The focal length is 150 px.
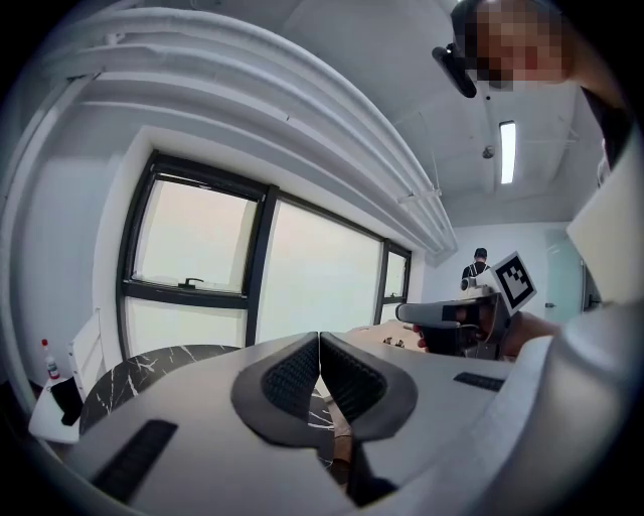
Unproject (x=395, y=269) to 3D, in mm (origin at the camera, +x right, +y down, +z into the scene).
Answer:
(1262, 186, 2335)

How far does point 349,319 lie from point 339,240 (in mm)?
938

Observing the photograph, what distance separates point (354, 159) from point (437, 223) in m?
1.65

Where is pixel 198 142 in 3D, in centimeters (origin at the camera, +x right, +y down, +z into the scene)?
(-67.7, -65.2, 59.4)

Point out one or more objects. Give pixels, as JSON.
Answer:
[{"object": "ceiling strip light", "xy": [506, 150]}, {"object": "tall windows", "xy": [201, 277]}]

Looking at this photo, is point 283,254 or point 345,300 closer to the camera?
point 283,254

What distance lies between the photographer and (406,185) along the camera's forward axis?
118.5 centimetres

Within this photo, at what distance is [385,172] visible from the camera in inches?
40.51

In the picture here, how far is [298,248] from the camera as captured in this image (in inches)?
52.42

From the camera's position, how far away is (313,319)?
4.628ft

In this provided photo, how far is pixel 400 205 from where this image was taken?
1.51 m

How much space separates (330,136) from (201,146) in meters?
0.77

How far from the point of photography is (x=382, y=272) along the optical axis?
200.5cm

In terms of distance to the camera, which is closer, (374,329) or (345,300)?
(374,329)

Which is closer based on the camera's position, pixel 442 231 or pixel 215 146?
pixel 215 146

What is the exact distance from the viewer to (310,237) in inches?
55.35

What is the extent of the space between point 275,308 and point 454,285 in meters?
3.40

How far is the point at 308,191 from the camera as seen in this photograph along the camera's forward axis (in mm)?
1149
